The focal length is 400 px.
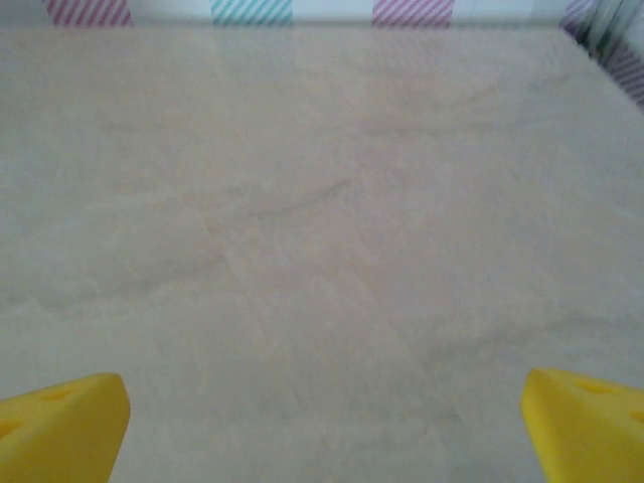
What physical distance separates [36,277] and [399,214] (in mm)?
205

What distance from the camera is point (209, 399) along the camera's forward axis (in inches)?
6.64

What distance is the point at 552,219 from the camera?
0.781ft

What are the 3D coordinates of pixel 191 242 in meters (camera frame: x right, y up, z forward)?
(-0.071, 0.000, 0.225)

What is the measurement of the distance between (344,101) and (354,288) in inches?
7.10

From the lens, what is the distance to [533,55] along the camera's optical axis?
1.234 feet

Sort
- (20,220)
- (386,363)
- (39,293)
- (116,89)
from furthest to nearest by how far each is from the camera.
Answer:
1. (116,89)
2. (20,220)
3. (39,293)
4. (386,363)

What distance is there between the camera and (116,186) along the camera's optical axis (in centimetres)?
25.4

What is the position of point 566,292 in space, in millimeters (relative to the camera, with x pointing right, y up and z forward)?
(130, -26, 205)

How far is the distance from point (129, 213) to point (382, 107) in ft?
0.67

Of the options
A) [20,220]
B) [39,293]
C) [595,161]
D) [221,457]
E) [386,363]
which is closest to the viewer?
[221,457]

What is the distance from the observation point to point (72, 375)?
174mm

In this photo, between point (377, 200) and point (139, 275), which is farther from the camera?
point (377, 200)

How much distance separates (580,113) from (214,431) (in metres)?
0.35

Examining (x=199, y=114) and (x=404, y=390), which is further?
(x=199, y=114)

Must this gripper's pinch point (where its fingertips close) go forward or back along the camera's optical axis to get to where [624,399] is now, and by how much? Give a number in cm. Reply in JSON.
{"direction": "back", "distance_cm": 2.0}

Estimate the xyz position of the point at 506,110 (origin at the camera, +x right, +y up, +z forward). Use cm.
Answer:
(15.2, 10.6, 31.5)

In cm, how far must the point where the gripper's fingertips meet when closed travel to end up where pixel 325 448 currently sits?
8.0

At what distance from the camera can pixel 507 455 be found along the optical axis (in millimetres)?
156

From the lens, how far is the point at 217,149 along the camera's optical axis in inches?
10.99

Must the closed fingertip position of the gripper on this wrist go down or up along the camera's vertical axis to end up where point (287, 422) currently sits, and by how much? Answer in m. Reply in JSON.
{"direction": "down", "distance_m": 0.039}

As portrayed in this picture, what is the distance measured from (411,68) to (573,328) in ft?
0.86

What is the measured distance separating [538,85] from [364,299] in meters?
0.28

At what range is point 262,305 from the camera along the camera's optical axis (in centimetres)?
19.9

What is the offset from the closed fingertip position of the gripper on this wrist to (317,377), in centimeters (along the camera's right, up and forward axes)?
(-0.1, -2.5, 8.3)

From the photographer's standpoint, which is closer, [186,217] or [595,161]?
[186,217]

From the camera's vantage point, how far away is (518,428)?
16.3 centimetres
